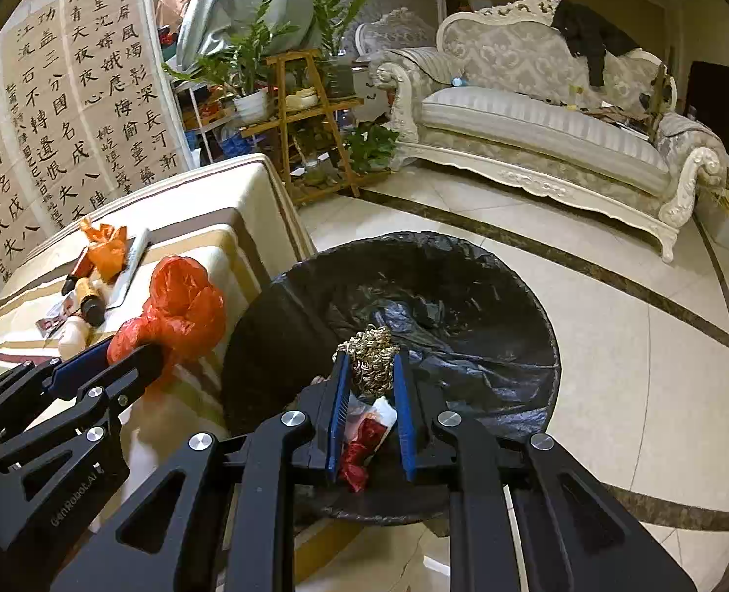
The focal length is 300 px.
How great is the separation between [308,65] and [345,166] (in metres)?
0.54

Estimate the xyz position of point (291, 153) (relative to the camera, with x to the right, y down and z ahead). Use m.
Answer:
(-0.355, -0.679, 1.302)

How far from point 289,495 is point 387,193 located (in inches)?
59.32

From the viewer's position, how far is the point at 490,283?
0.28 meters

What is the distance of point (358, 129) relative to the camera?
1.40 meters

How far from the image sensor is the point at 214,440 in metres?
0.07

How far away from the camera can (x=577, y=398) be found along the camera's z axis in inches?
25.78

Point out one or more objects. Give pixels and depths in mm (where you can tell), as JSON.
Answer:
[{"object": "open trash bin", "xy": [470, 284], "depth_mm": 300}, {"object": "worktop", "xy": [215, 201], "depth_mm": 282}, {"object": "red plastic bag", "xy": [181, 309], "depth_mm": 123}, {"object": "golden wire scourer", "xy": [372, 358]}]

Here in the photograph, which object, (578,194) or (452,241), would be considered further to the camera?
(578,194)

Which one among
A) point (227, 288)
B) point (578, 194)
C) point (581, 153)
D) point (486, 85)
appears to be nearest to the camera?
point (227, 288)

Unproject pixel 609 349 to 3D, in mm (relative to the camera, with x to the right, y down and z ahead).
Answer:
(787, 180, 728)

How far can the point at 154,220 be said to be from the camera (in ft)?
0.93

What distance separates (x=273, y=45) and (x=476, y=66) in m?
1.22

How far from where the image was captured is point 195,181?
1.124ft

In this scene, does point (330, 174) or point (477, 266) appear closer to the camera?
point (477, 266)

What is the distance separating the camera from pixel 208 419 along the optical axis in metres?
0.17

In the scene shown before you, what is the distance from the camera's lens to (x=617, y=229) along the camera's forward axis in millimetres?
1090

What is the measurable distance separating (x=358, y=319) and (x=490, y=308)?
142 mm
